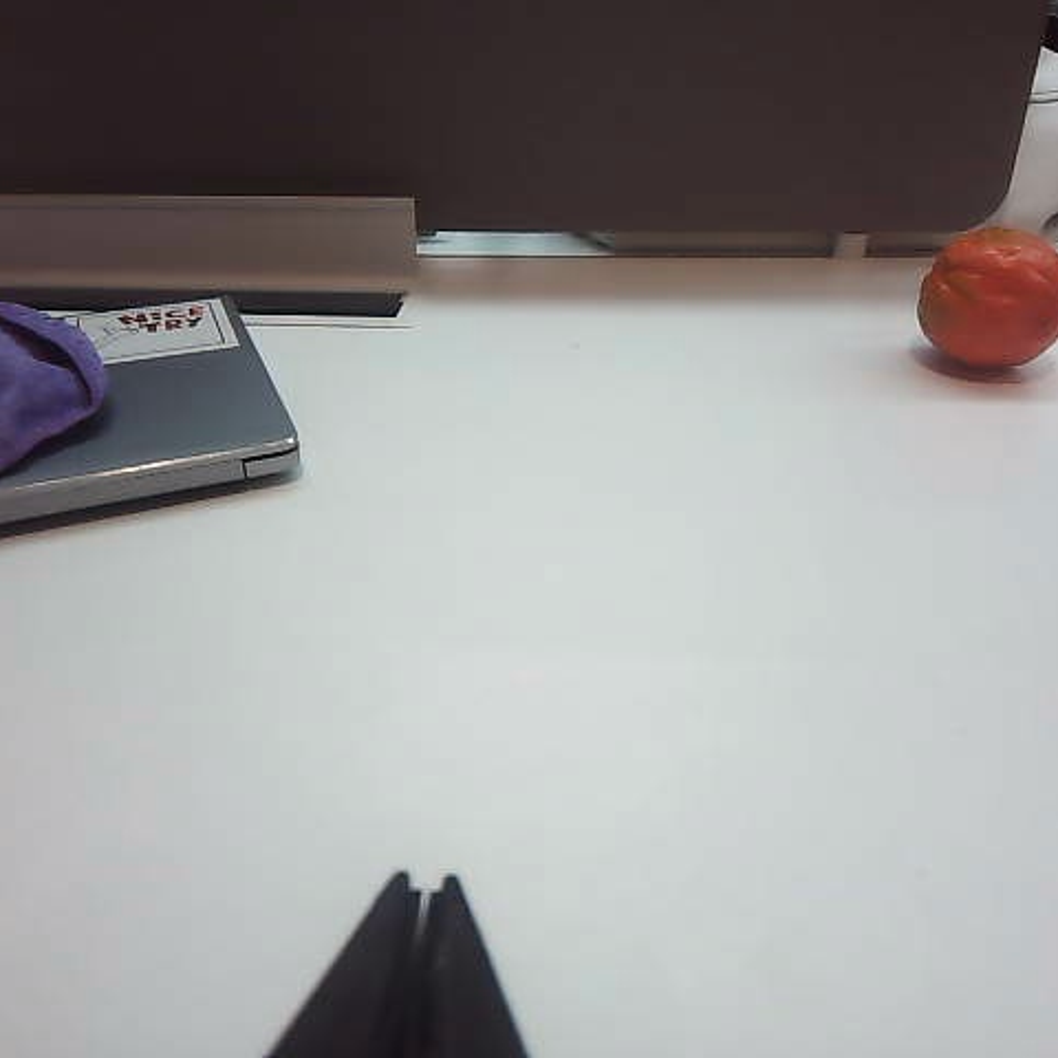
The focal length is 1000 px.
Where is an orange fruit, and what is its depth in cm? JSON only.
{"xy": [997, 292], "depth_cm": 52.7}
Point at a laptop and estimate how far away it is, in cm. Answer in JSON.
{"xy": [192, 417], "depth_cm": 48.0}
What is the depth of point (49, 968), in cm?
25.1
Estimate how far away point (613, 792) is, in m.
0.299
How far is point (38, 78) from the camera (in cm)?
70.1
